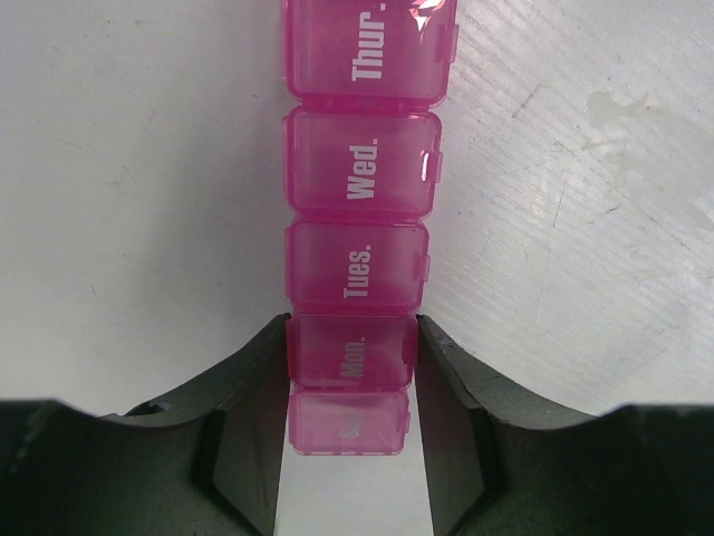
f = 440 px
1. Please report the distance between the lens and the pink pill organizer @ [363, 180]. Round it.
It's 11 cm away.
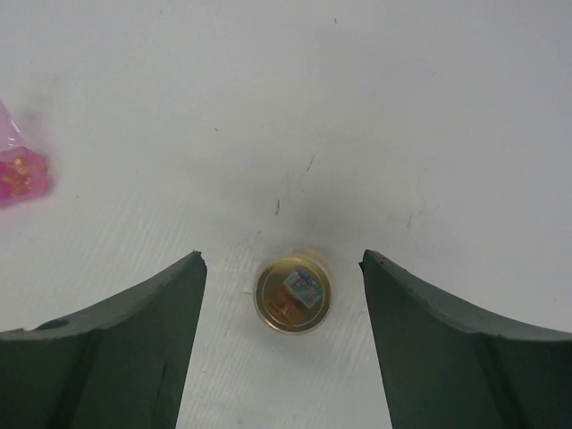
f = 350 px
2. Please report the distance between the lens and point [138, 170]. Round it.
It's 28 cm away.
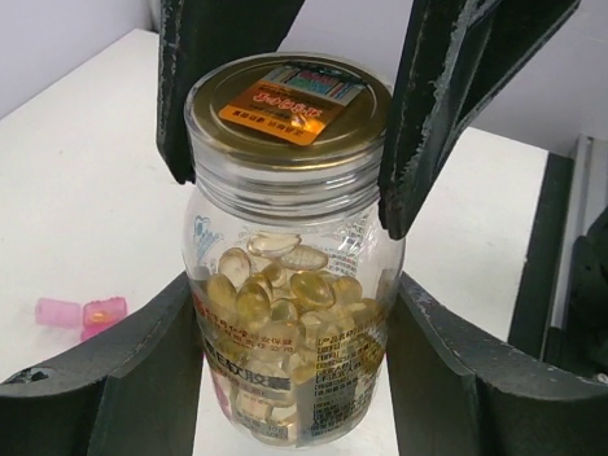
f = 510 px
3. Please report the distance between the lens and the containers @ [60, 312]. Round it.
It's 49 cm away.
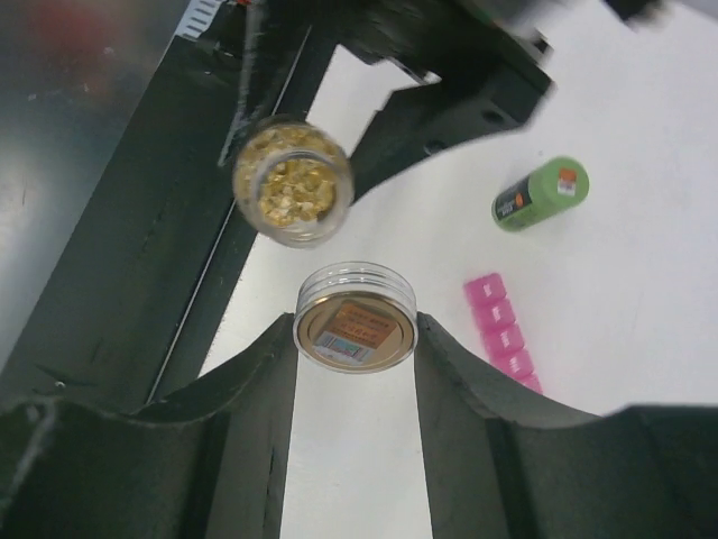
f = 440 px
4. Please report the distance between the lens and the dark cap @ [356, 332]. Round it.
It's 14 cm away.
